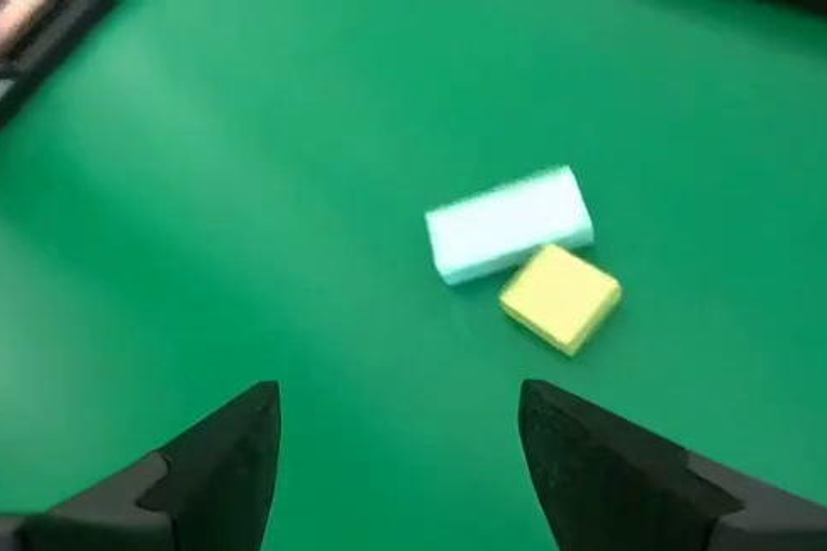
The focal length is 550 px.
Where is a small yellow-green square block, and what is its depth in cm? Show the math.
Pixel: (561, 297)
Opposite edges: (521, 268), (601, 325)
Apparent span = sqrt((601 - 521)^2 + (325 - 268)^2) = 98 px
Real span: about 3.5 cm
Depth = focal length * real span / apparent span = 550 * 3.5 / 98 = 19.6 cm
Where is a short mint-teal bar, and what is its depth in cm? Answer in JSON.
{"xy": [507, 224], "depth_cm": 21.6}
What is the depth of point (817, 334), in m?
0.18
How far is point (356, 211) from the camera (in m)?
0.27
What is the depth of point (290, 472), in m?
0.24
